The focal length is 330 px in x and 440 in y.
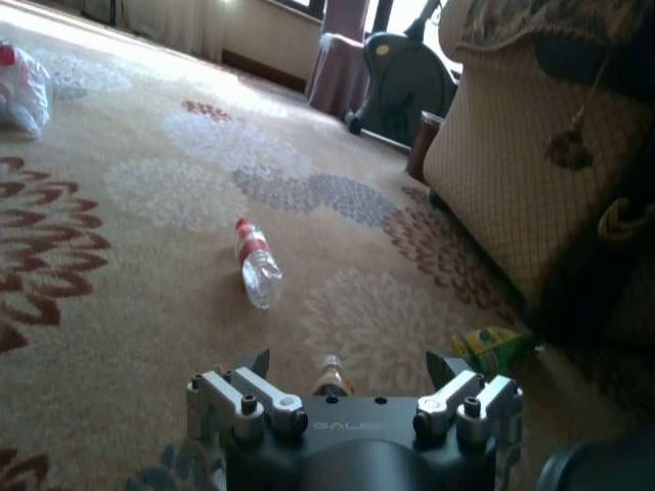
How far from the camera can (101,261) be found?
546 millimetres

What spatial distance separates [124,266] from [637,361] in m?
1.24

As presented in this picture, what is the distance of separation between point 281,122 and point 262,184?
83.0 centimetres

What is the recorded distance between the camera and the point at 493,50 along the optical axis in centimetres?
93.9

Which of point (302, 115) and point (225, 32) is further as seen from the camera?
point (225, 32)

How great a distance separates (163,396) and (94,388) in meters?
0.07

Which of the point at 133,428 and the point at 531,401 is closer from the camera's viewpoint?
the point at 133,428

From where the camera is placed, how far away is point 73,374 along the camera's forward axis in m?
0.39

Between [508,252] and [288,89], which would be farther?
[288,89]

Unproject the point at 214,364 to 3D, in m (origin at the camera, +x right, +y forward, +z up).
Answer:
(-0.163, 0.462, -0.120)

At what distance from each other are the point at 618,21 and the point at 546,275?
1.340 feet

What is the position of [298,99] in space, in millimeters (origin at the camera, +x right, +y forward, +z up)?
(-252, 2530, 854)

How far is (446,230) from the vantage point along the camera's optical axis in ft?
4.07

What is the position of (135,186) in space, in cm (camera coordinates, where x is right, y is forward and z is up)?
(-45.1, 76.3, 10.8)

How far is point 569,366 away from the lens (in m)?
0.77

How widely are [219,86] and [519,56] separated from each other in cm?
164.0

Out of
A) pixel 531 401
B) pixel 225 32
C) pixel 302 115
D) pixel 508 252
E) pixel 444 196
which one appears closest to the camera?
pixel 531 401

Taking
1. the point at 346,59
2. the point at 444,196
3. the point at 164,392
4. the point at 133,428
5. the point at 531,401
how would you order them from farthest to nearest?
the point at 346,59 > the point at 444,196 > the point at 531,401 > the point at 164,392 > the point at 133,428

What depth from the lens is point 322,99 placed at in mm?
2512

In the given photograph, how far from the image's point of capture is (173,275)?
577 millimetres

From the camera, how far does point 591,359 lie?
82.5 cm

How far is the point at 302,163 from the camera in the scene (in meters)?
1.32

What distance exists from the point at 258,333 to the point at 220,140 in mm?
845
